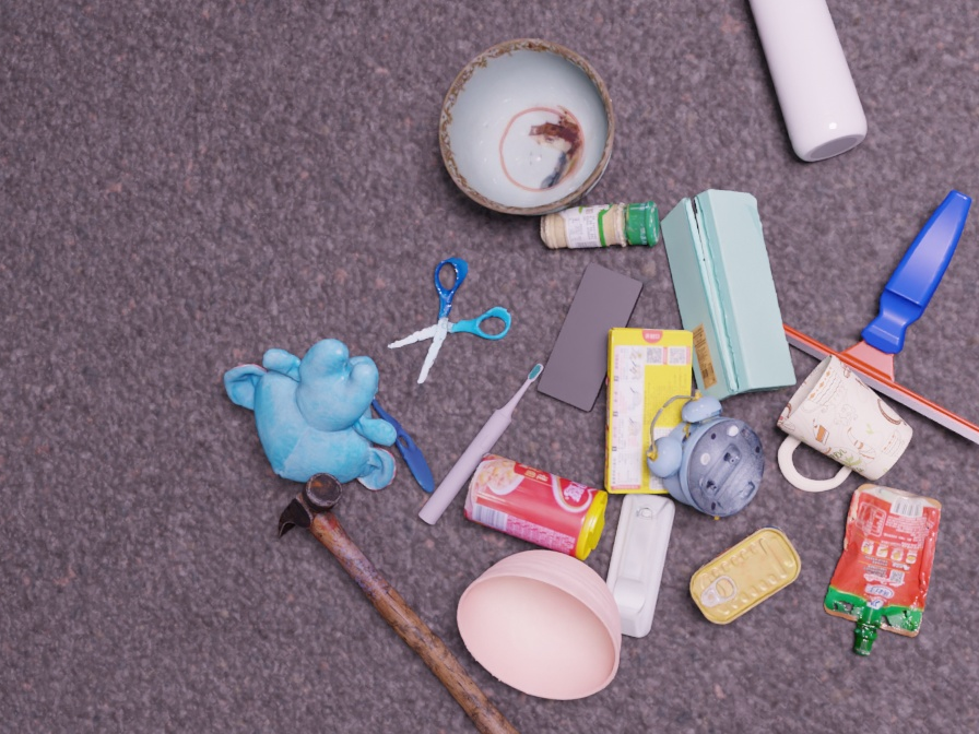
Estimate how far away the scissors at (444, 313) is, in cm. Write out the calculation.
Edges: (417, 382), (506, 308)
Physical size across the view ~ 11.3 cm
Size in the image = sqrt((506 - 417)**2 + (382 - 308)**2) = 116 px
Focal length ~ 1000 px
Distance = focal length * physical size / size in the image = 1000 * 11.3 / 116 = 97.4 cm
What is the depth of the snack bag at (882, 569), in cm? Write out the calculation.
Edges: (903, 491), (861, 655)
Physical size across the view ~ 15.3 cm
Size in the image = sqrt((903 - 861)**2 + (655 - 491)**2) = 169 px
Distance = focal length * physical size / size in the image = 1000 * 15.3 / 169 = 90.5 cm
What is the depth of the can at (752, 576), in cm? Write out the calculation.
Edges: (697, 606), (793, 544)
Physical size across the view ~ 10.3 cm
Size in the image = sqrt((793 - 697)**2 + (606 - 544)**2) = 114 px
Distance = focal length * physical size / size in the image = 1000 * 10.3 / 114 = 90.4 cm
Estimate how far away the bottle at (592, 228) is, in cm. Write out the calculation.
Edges: (540, 228), (659, 223)
Physical size across the view ~ 11.3 cm
Size in the image = sqrt((659 - 540)**2 + (228 - 223)**2) = 119 px
Distance = focal length * physical size / size in the image = 1000 * 11.3 / 119 = 95.0 cm
